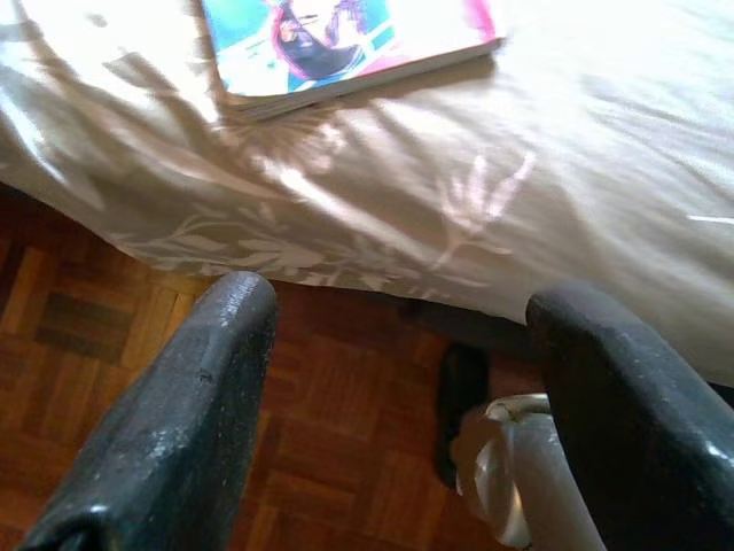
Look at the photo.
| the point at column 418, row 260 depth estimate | 0.256 m. |
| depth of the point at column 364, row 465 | 0.706 m. |
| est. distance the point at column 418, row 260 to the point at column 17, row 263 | 0.750 m. |
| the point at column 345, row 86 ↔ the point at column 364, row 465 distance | 0.607 m. |
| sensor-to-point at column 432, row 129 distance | 0.241 m. |
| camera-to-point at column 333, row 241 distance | 0.261 m. |
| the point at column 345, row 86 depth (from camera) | 0.242 m. |
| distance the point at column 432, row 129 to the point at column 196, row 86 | 0.128 m. |
